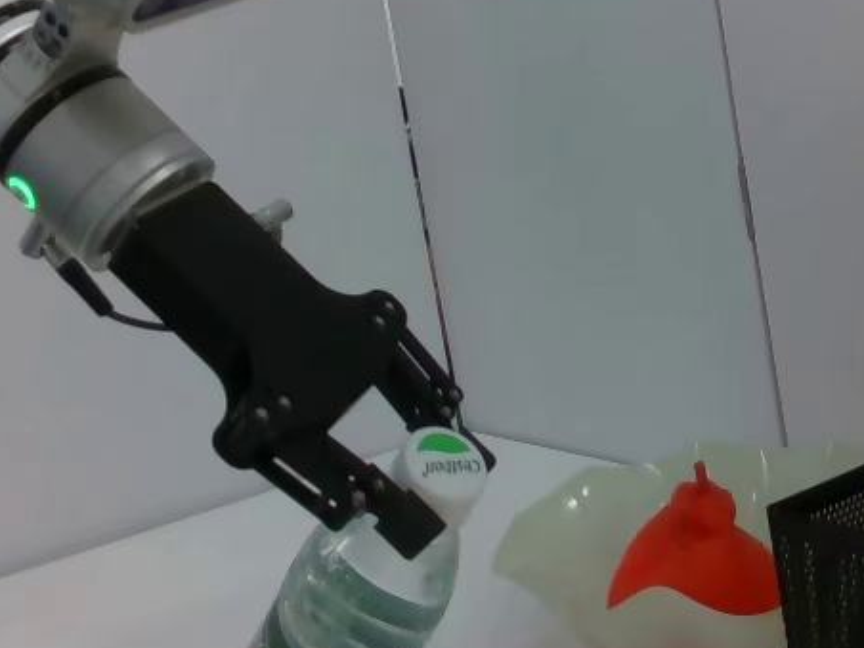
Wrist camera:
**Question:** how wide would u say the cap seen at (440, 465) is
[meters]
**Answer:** It measures about 0.032 m.

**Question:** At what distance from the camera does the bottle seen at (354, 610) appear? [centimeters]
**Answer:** The camera is 40.0 cm from the bottle seen at (354, 610).

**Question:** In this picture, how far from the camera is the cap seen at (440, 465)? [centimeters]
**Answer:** Close to 42.1 cm.

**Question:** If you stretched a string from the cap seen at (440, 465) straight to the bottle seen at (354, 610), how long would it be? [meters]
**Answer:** I'd say 0.057 m.

